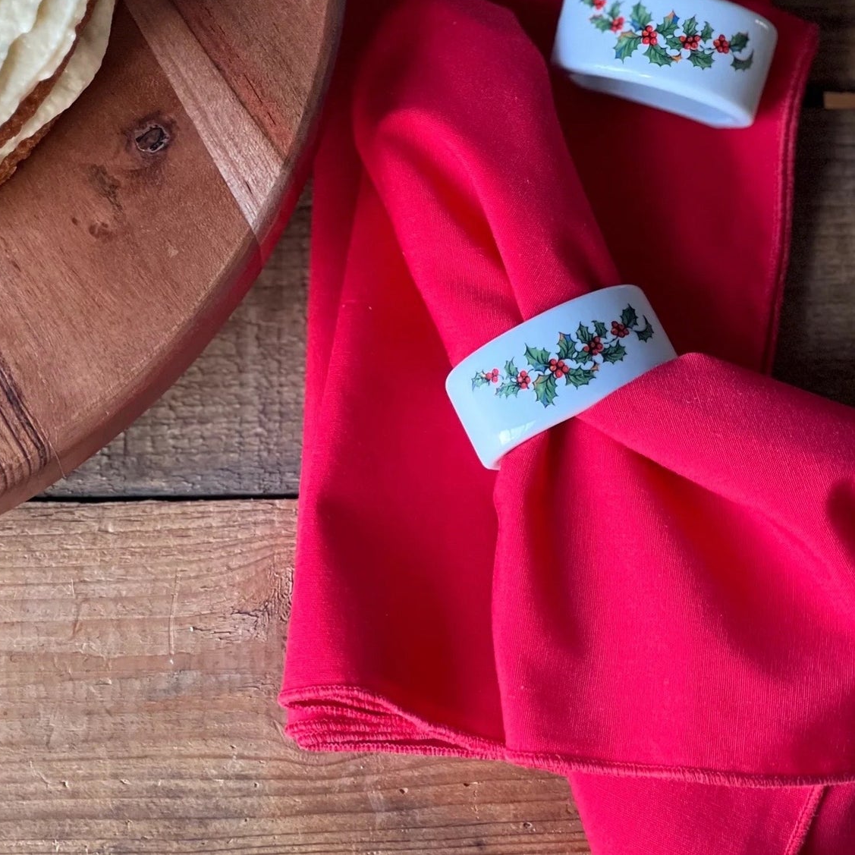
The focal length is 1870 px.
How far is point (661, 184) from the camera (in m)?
0.469
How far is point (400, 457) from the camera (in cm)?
44.3
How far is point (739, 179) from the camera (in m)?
0.468
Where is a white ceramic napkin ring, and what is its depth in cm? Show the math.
Pixel: (554, 369)
Edge pixels: (461, 419), (653, 314)
Span in the image = sqrt((653 - 461)**2 + (419 - 314)**2) = 219 px
Real span ~ 4.9 cm
Distance = focal length * real span / span in the image = 1870 * 4.9 / 219 = 41.8 cm
